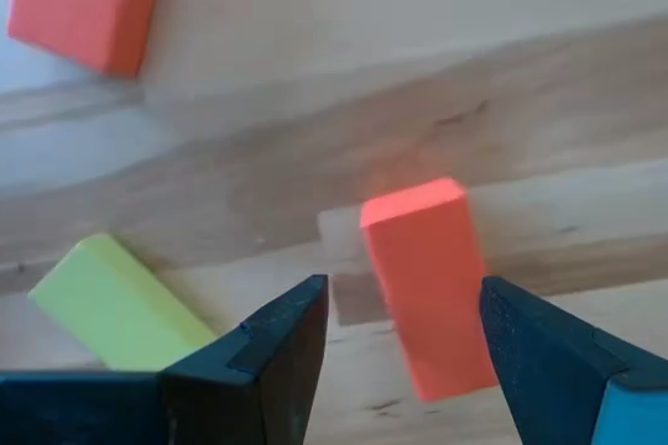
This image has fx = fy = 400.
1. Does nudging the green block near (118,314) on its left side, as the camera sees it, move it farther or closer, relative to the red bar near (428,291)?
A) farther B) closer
B
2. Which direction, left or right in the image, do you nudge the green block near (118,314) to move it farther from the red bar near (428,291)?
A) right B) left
B
